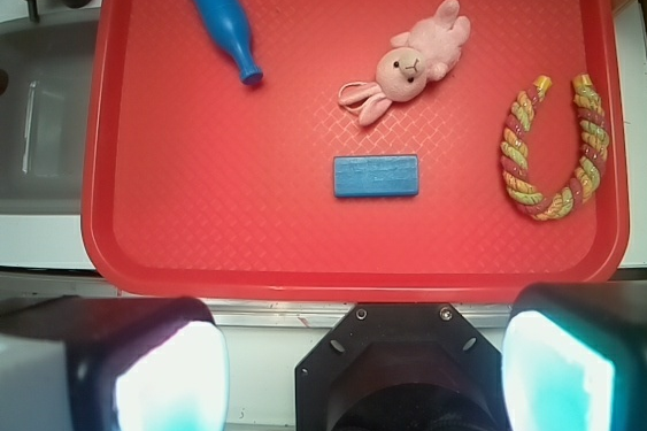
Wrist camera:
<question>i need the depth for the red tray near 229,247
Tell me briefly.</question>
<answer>Somewhere near 30 cm.</answer>
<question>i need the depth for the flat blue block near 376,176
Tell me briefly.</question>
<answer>Somewhere near 29 cm.</answer>
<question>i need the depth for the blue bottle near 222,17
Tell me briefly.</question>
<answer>Somewhere near 29 cm.</answer>
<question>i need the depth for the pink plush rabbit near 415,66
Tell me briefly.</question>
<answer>Somewhere near 28 cm.</answer>
